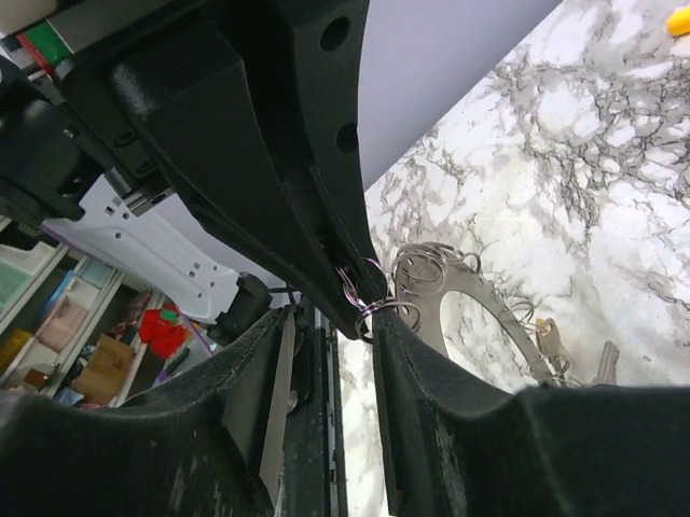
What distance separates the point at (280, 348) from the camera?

4.9 in

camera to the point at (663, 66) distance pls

14.3 in

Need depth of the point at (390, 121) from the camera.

27.2 in

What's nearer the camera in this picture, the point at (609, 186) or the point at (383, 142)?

The point at (609, 186)

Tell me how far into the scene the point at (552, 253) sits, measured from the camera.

13.6 in

